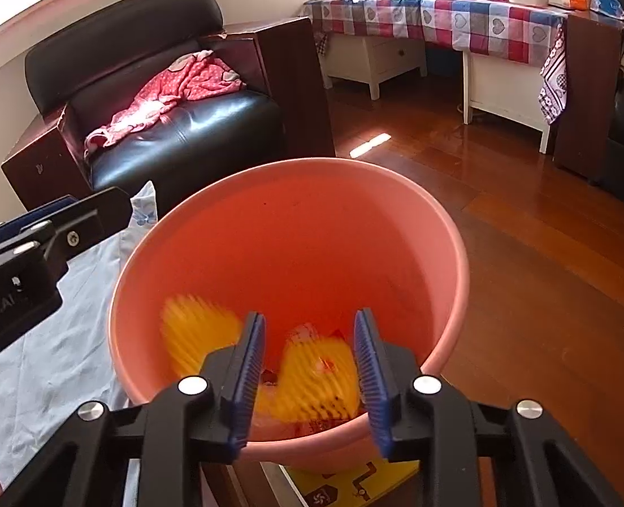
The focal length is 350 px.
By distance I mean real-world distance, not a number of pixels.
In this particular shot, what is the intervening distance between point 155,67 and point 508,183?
129.8 cm

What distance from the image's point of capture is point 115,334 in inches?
7.16

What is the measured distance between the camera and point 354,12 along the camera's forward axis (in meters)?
1.297

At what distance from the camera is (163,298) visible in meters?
0.247

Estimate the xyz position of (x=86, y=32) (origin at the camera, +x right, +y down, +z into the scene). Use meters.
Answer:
(-0.843, -0.803, 0.892)

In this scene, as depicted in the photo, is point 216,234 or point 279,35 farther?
point 279,35

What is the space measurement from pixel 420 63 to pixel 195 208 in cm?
188.0

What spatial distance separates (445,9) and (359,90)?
79.8 centimetres

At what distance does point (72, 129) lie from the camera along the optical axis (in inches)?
30.92

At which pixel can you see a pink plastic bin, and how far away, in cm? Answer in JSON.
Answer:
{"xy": [449, 243], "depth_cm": 19.0}

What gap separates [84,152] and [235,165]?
48.0cm

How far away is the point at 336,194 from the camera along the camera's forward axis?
28.0 cm

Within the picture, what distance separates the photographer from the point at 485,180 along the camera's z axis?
39.91 inches

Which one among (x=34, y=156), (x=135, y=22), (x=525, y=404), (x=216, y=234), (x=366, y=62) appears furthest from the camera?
(x=366, y=62)

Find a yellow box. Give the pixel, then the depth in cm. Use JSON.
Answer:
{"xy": [353, 492], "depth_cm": 29.3}

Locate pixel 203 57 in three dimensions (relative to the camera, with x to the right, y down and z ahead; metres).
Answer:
(-0.382, -0.681, 1.038)

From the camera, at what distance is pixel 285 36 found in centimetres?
81.1

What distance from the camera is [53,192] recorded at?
671 millimetres

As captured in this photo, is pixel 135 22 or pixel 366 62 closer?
pixel 135 22
